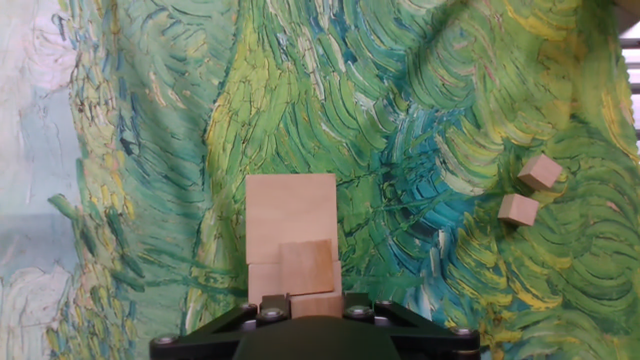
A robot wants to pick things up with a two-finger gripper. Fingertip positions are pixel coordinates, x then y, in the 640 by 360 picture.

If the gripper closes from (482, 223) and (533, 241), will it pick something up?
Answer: No

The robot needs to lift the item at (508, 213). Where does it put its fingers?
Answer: [[489, 201], [539, 219]]

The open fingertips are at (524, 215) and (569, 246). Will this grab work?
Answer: No

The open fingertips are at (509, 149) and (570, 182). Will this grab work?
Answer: Yes

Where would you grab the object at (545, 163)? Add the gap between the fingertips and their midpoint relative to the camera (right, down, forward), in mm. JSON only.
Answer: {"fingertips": [[514, 156], [556, 189]], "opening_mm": 43, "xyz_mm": [174, -2, 370]}

